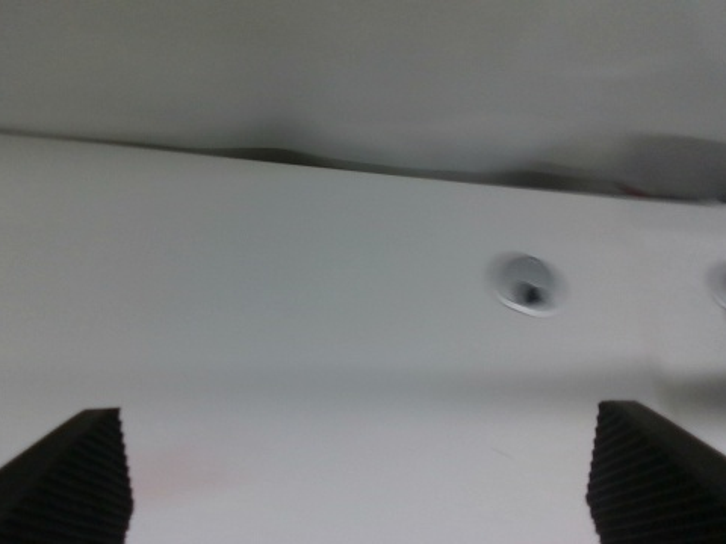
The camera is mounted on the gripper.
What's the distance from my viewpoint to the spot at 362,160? Approx. 60.7 centimeters.
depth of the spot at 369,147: Approx. 59.2 centimeters.
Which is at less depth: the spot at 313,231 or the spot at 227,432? The spot at 227,432.
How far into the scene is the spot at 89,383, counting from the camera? Approx. 43.4 centimeters.
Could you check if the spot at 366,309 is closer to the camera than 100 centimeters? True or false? True.
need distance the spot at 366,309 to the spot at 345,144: Approx. 15.6 centimeters.
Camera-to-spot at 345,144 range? Approx. 58.5 centimeters.
